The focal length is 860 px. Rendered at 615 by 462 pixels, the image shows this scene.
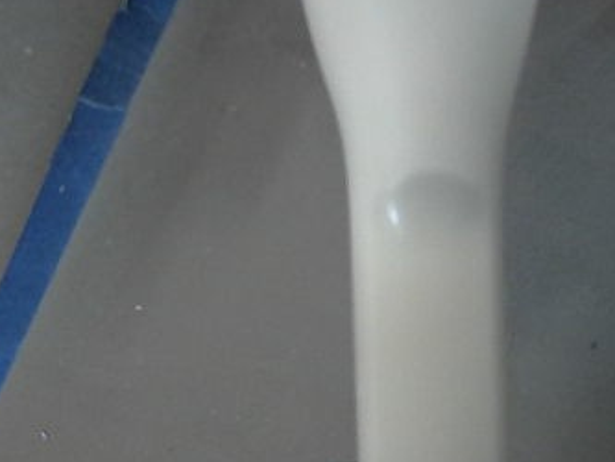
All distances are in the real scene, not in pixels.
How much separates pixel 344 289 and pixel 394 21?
0.10m

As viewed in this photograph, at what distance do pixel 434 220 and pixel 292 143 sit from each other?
0.245 feet

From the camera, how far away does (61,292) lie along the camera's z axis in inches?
8.04

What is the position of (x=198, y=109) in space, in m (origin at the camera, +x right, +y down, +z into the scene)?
(-0.023, -0.026, 0.186)

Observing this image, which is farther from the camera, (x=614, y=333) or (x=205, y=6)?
(x=614, y=333)

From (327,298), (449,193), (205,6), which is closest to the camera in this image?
(449,193)

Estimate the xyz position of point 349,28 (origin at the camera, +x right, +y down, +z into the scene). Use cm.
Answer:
(0.6, -2.8, 11.9)

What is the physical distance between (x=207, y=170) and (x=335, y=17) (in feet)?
0.26

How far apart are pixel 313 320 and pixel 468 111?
10.1cm

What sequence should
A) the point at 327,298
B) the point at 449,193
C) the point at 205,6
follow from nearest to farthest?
the point at 449,193
the point at 205,6
the point at 327,298

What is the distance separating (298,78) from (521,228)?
6.4cm

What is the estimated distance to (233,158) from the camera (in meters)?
0.19

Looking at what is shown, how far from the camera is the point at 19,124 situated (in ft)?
0.61

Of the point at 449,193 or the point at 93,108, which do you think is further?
the point at 93,108

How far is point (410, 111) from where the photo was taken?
0.387ft

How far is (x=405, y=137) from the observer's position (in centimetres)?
11.9

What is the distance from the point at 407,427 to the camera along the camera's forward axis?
0.12 meters

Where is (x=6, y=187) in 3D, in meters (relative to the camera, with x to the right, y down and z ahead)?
(-0.066, -0.010, 0.193)

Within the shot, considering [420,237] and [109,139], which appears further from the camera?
[109,139]

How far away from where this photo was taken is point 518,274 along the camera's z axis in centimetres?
20.5

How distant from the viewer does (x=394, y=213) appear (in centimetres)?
12.1

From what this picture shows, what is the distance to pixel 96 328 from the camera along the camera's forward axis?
208 mm

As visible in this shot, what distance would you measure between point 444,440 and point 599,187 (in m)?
0.10
